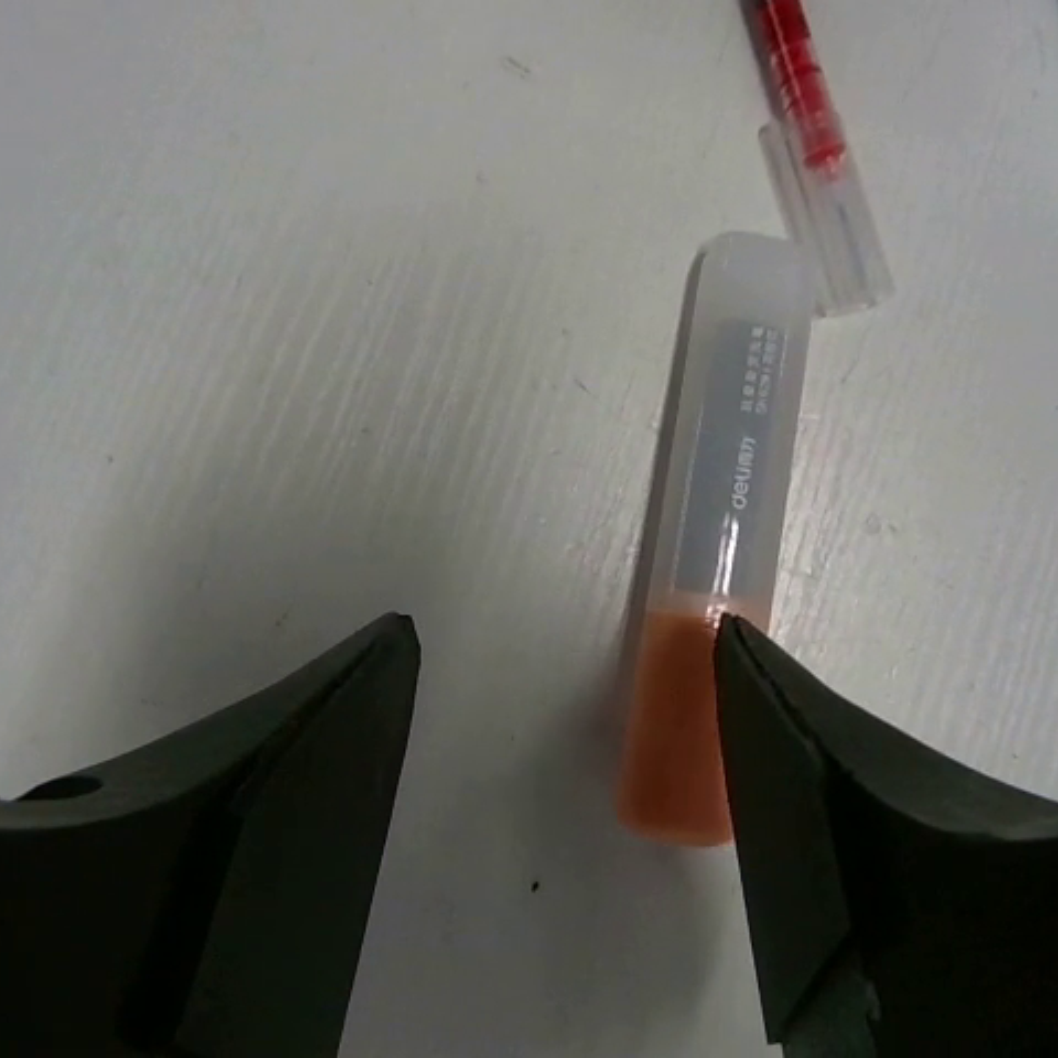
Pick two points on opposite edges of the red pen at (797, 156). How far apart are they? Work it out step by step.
Actual span ≈ 1.6 cm
Endpoints: (769, 166), (845, 141)
Span in pixels = √((845 − 769)² + (166 − 141)²) = 80 px
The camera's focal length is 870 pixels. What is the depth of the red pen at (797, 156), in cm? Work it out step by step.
Distance = focal length × actual span / span in pixels = 870 × 1.6 / 80 = 17.4 cm
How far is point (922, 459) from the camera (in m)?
0.181
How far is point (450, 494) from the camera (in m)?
0.173
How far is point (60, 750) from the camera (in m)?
0.164
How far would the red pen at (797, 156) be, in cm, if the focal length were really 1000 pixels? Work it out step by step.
Distance = focal length × actual span / span in pixels = 1000 × 1.6 / 80 = 20.0 cm
